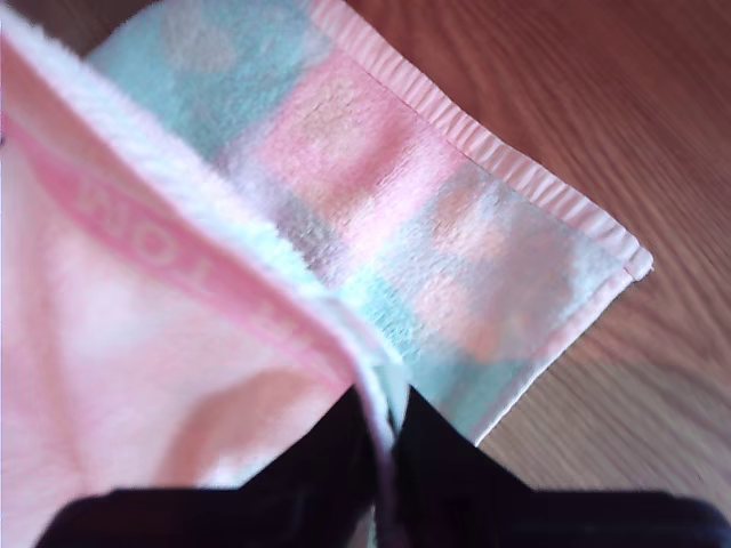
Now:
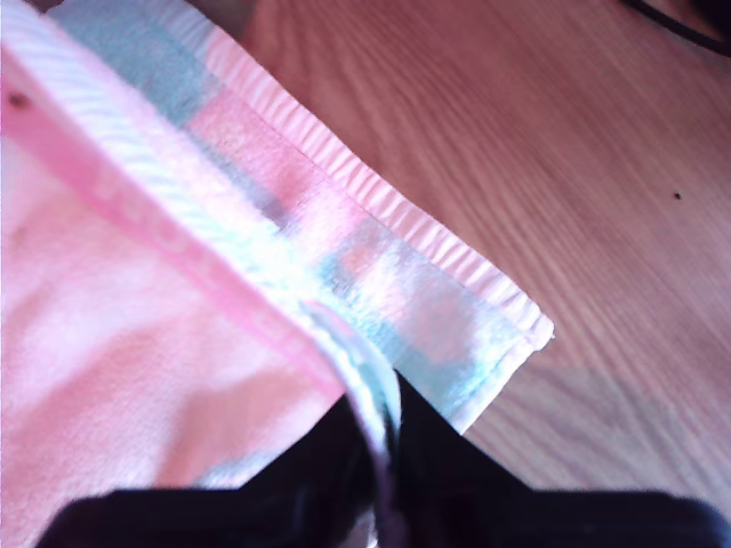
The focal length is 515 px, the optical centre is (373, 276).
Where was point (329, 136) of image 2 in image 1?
[431, 87]
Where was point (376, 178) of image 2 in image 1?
[475, 125]
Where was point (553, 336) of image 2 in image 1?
[652, 268]
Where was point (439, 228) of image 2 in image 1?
[536, 169]
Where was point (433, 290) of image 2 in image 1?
[530, 228]
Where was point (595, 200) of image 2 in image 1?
[694, 142]
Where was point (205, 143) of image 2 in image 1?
[318, 99]
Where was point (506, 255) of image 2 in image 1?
[603, 195]
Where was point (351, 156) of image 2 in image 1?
[451, 105]
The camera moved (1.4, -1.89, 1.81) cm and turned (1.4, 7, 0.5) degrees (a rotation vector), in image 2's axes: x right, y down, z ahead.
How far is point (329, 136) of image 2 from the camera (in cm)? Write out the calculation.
In image 1: (431, 87)
Lens distortion: small
Corrected for the turn = (431, 87) rotated by (-1.4, -7, -0.5) degrees = (366, 102)
Parallax in x = 366 - 329 = 37 px
Pixels from centre = 366 - 373 = -7 px
Depth = (focal length * move right - pixels from centre * move ahead) / parallax = (515 * 1.4 - (-7) * 1.81) / 37 = (721 - (-12.67)) / 37 = 733.67 / 37 = 19.8 cm
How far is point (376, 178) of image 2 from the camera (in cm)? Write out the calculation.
In image 1: (475, 125)
Lens distortion: small
Corrected for the turn = (475, 125) rotated by (-1.4, -7, -0.5) degrees = (409, 140)
Parallax in y = 140 - 178 = -38 px
Pixels from centre = 140 - 276 = -136 px
Depth = (focal length * move down - pixels from centre * move ahead) / parallax = (515 * (-1.89) - (-136) * 1.81) / (-38) = (-973.35 - (-246.16)) / (-38) = -727.19 / (-38) = 19.1 cm
